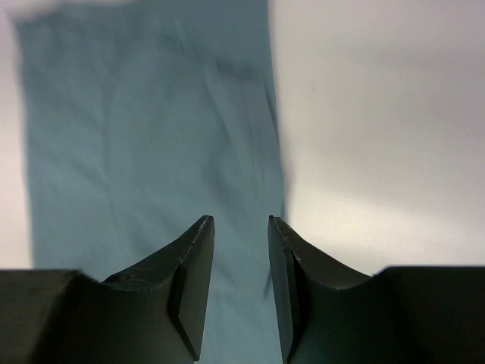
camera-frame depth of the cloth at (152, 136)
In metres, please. Approximately 0.282 m.
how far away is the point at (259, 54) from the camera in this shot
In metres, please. Approximately 0.266 m.
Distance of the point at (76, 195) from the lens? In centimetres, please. Approximately 29.6 cm.
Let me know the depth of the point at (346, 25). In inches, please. Approximately 10.0 in.
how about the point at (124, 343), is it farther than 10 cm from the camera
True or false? False.
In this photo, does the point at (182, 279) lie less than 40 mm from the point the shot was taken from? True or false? False.
